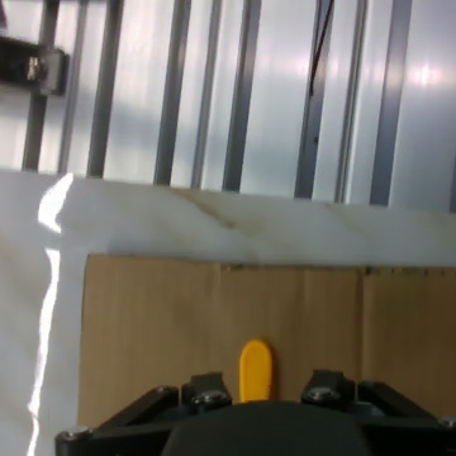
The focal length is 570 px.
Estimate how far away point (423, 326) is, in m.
0.283
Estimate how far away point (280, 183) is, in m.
0.307
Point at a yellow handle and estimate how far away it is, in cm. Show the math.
Pixel: (256, 355)
Edge pixels: (240, 371), (271, 371)
Span in the image = 271 - 240 = 31 px
Physical span ≈ 1.6 cm
Distance from the camera = focal length * physical span / span in the image = 570 * 1.6 / 31 = 29.4 cm
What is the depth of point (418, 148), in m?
0.296
